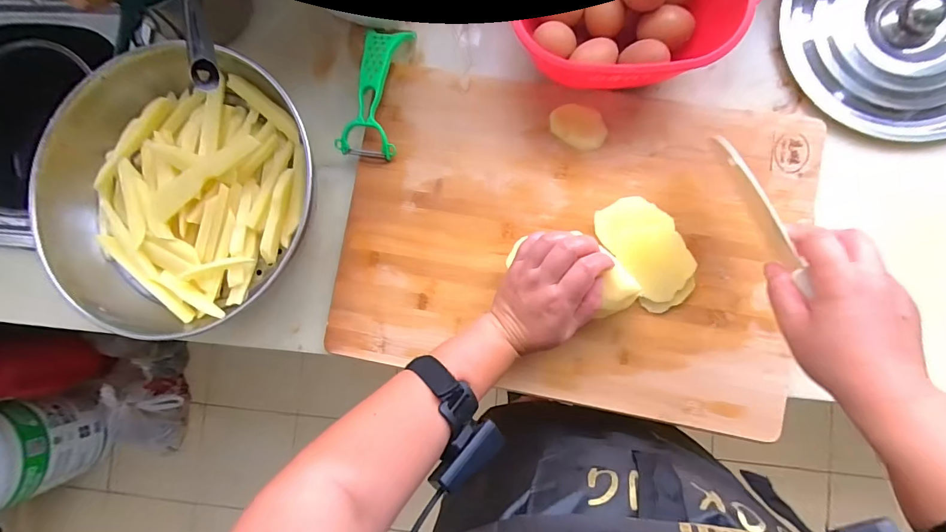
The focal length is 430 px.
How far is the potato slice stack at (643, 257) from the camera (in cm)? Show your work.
Endpoints: (616, 200), (683, 301)
Actual size ~ 12.4 cm
Size in pixels = sqrt((683 - 616)**2 + (301 - 200)**2) = 121 px
Distance from the camera = focal length * actual size / size in pixels = 430 * 12.4 / 121 = 44.1 cm
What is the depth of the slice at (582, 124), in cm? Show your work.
Endpoints: (549, 127), (607, 127)
Actual size ~ 6.4 cm
Size in pixels = 607 - 549 = 58 px
Distance from the camera = focal length * actual size / size in pixels = 430 * 6.4 / 58 = 47.4 cm
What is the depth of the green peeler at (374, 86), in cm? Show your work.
Endpoints: (385, 31), (364, 156)
Actual size ~ 14.3 cm
Size in pixels = sqrt((385 - 364)**2 + (156 - 31)**2) = 127 px
Distance from the camera = focal length * actual size / size in pixels = 430 * 14.3 / 127 = 48.4 cm
